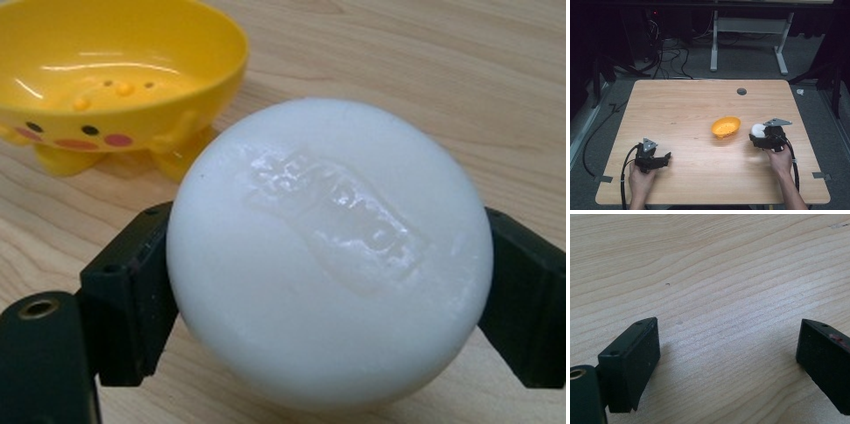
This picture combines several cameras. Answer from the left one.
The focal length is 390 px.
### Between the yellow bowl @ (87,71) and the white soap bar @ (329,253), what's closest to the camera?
the white soap bar

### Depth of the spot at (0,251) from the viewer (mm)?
168mm

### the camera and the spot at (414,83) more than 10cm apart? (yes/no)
yes

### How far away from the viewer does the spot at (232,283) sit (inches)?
2.7in

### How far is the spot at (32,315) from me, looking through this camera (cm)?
6.3cm

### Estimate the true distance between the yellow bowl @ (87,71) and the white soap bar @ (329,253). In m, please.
0.175m

